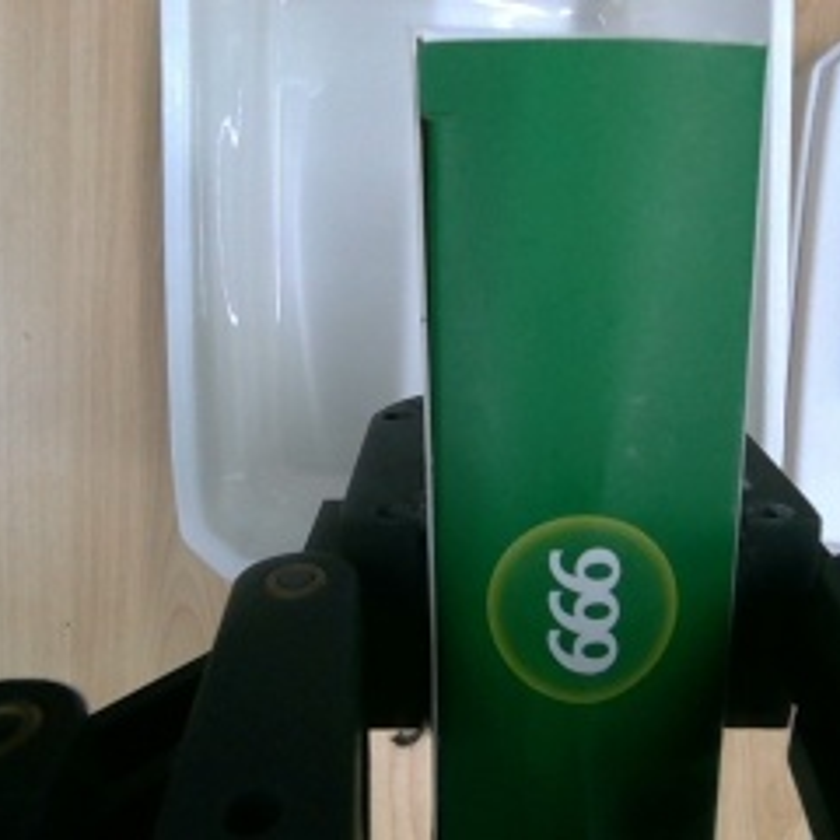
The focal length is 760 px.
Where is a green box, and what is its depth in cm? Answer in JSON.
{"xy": [593, 134], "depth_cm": 6.2}
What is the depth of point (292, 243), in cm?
32.7
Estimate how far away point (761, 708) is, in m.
0.081
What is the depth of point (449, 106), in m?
0.062
